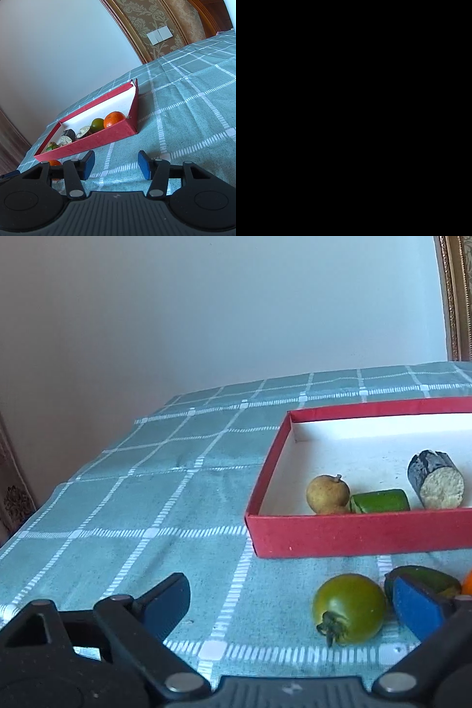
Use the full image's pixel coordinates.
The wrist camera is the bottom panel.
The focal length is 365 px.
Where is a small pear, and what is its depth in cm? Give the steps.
Pixel: (327, 494)
Edge pixels: (305, 495), (350, 493)
Apparent span = √((350 − 305)² + (495 − 493)²) = 45 px
Actual span ≈ 3.1 cm
Distance from the camera = focal length × actual span / apparent span = 365 × 3.1 / 45 = 25.1 cm
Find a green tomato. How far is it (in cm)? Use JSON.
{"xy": [349, 608], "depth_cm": 15.4}
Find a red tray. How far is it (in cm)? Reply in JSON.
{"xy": [449, 530], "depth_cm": 19.6}
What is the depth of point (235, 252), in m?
0.72
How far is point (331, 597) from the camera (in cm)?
16.0
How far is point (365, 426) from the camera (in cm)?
36.3
